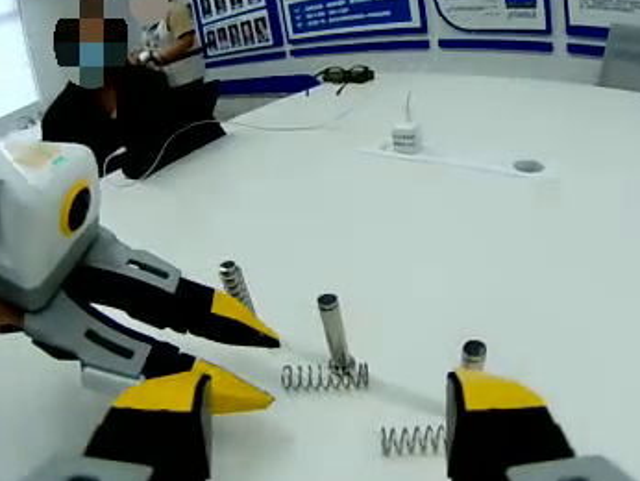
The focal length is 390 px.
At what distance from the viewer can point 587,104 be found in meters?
0.615

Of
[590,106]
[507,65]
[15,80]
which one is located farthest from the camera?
[15,80]

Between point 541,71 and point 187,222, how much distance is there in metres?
2.053

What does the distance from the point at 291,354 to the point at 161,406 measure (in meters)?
0.175

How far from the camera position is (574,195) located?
1.157 ft

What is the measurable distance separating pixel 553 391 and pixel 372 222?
0.786 feet

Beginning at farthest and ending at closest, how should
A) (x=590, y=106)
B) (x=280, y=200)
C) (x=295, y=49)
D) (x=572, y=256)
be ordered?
(x=295, y=49), (x=590, y=106), (x=280, y=200), (x=572, y=256)

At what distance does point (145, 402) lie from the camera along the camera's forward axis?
8.7 cm

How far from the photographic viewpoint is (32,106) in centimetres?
327.8

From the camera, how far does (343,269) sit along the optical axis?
0.328 metres

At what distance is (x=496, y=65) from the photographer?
1.873 m

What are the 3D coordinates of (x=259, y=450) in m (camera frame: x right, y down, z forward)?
(-0.034, 0.118, 0.194)

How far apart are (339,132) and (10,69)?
441.0cm

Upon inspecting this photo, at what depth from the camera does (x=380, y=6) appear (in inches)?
83.37

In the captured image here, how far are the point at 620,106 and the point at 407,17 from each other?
1835 mm

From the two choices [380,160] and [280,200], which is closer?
[280,200]

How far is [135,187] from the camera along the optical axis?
1.967ft

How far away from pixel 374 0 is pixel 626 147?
7.157 ft

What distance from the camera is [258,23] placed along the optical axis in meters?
2.826

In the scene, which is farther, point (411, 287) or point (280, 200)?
point (280, 200)

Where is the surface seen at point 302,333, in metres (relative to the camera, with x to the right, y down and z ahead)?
(-0.012, 0.066, 0.270)

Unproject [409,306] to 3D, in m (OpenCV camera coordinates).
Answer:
(0.064, 0.048, 0.275)

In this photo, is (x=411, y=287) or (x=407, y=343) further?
(x=411, y=287)
